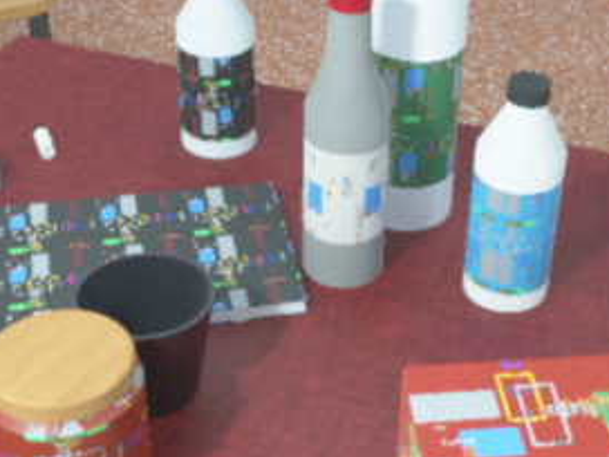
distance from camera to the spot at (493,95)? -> ~97.2 inches.
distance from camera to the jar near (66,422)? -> ~27.4 inches.
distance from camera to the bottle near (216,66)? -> ~40.8 inches.
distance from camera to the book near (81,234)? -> ~38.3 inches.
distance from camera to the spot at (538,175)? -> ~33.5 inches.
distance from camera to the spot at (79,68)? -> ~47.8 inches.
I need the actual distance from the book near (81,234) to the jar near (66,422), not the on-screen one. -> ~11.7 inches.
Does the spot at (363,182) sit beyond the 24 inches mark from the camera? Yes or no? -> Yes.
